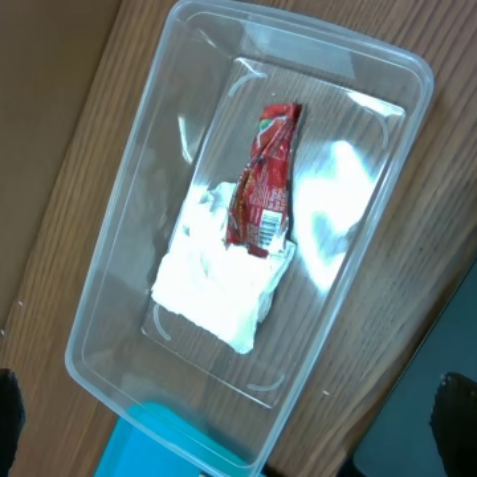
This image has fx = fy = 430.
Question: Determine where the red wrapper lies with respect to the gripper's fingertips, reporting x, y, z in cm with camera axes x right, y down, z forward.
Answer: (2.7, -4.3, 26.2)

